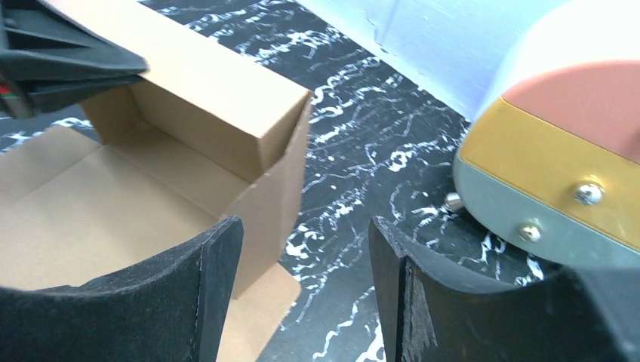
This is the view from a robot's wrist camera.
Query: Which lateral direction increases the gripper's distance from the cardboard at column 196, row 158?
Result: right
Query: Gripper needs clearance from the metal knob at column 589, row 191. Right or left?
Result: left
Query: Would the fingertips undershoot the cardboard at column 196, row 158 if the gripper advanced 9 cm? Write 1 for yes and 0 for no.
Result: 1
